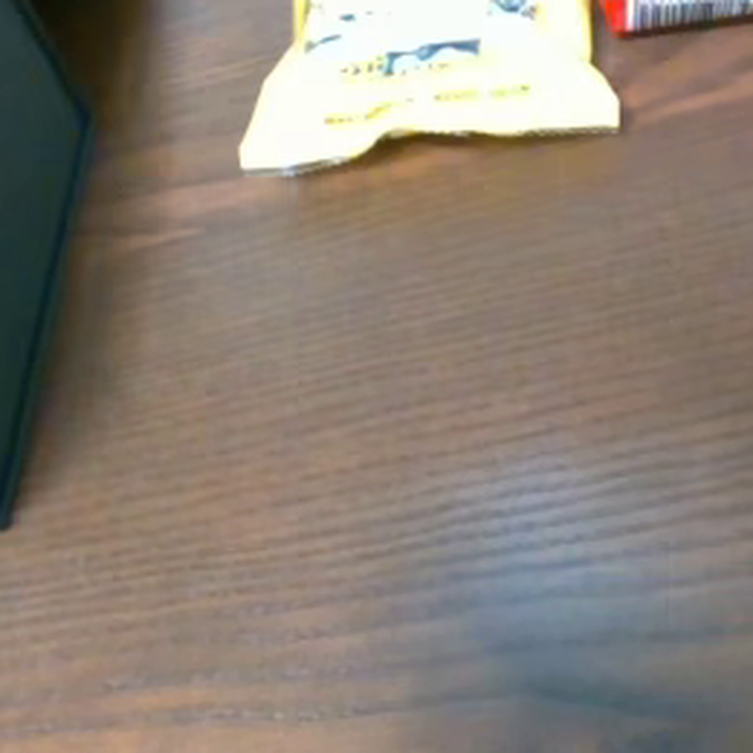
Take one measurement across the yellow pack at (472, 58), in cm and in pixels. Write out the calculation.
Actual span ≈ 9.8 cm
Endpoints: (263, 86), (588, 43)
Span in the image = √((588 − 263)² + (86 − 43)²) = 328 px
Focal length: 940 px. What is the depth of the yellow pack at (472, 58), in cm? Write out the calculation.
Distance = focal length × actual span / span in the image = 940 × 9.8 / 328 = 28.1 cm
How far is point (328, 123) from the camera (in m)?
0.281
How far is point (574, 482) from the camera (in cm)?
21.8
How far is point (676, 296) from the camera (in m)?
0.238
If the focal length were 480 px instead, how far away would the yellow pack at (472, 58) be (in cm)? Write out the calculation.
Distance = focal length × actual span / span in the image = 480 × 9.8 / 328 = 14.3 cm
